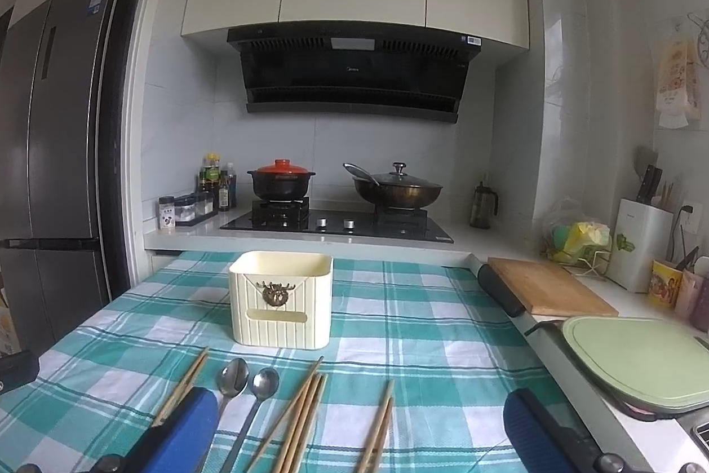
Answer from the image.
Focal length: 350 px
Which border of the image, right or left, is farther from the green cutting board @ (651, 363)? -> left
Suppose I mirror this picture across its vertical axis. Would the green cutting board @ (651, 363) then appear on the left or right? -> left
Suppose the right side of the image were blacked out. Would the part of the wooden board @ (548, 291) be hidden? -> yes
